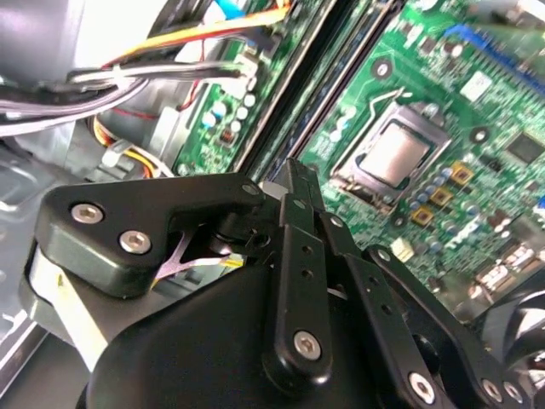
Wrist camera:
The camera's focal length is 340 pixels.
- Quick one: depth of point (x=210, y=125)?
- 20.6 centimetres.
- What's the range from the camera to point (x=316, y=48)?
- Point (x=316, y=48) sits about 18.2 centimetres away.
- How much farther from the viewer is point (x=526, y=43) than point (x=358, y=329)?
- Point (x=526, y=43) sits 4.8 centimetres further back.
- Depth to point (x=351, y=30), please.
- Roughly 17.8 centimetres.
- which is deeper point (x=178, y=47) or point (x=415, y=13)
- Point (x=415, y=13), by depth.
